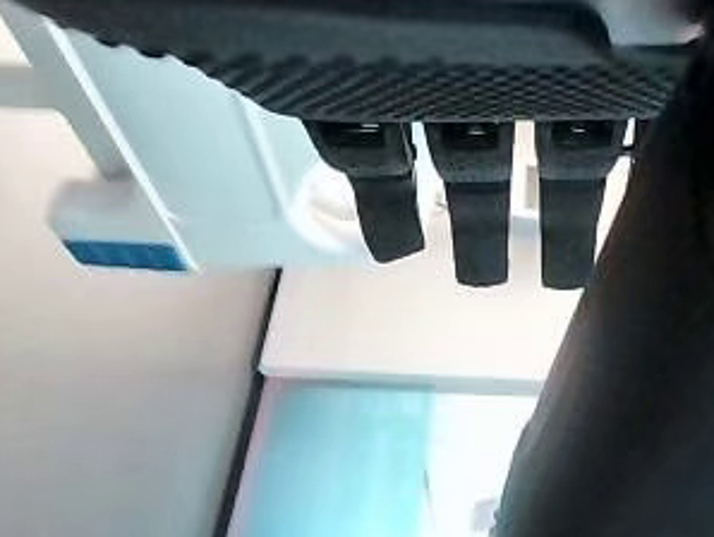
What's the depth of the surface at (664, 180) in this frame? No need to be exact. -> around 57 mm
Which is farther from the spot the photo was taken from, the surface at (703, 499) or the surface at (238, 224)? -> the surface at (238, 224)
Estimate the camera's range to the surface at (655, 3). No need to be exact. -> around 54 mm
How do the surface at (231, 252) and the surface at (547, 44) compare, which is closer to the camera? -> the surface at (547, 44)
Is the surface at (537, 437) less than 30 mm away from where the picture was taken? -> no
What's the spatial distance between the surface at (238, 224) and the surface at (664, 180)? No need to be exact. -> around 649 mm
